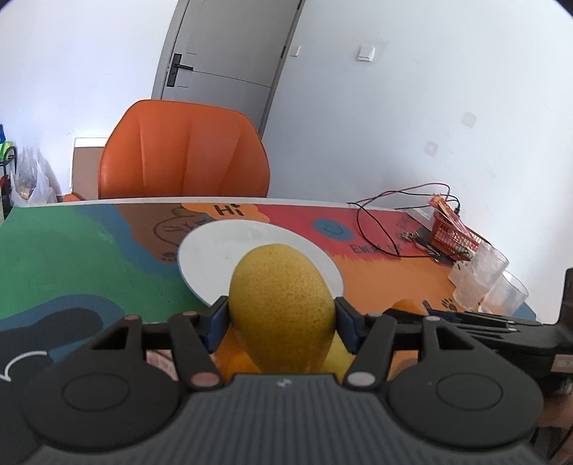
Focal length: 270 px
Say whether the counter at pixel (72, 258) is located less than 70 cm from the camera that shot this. yes
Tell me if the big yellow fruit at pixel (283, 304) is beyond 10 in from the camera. no
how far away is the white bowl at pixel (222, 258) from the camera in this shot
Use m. 0.349 m
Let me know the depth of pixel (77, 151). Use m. 1.250 m
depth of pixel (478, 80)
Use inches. 25.5 in
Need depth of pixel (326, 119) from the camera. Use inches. 54.0 in
